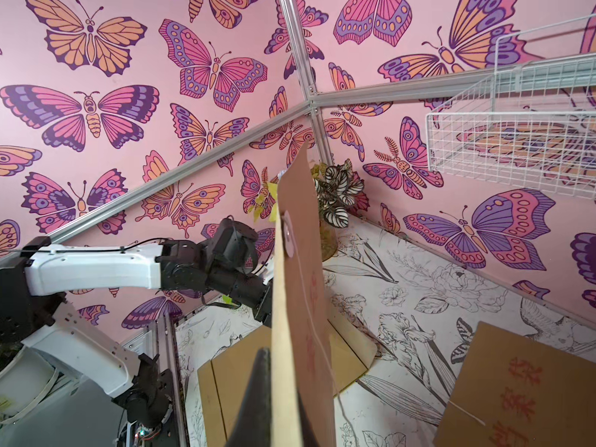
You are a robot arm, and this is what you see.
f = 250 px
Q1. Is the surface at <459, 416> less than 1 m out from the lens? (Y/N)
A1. Y

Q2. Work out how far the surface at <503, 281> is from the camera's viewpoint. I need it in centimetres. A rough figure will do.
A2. 61 cm

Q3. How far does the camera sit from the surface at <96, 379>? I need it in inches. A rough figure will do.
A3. 17 in

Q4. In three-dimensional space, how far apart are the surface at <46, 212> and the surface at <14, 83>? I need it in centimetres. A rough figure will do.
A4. 28 cm

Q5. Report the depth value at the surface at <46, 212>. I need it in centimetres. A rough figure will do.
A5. 57 cm

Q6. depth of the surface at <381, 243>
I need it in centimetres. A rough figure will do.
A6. 79 cm

